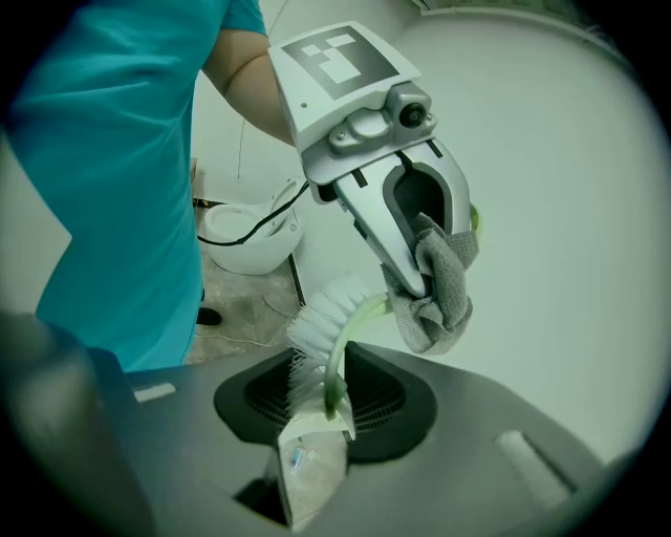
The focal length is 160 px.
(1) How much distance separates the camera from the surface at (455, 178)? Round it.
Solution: 10cm.
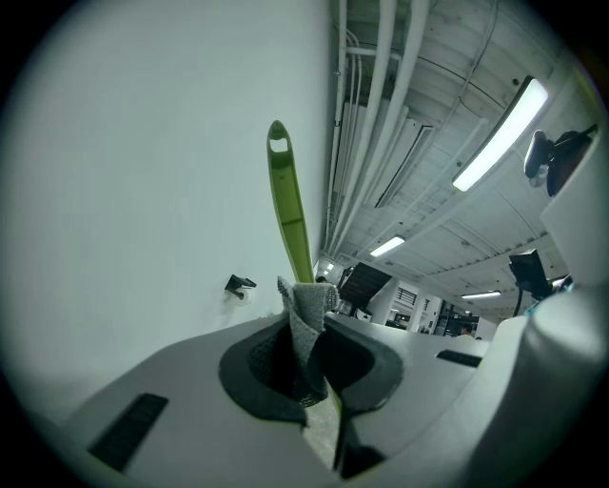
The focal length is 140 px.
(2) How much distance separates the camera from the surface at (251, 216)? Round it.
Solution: 74cm.
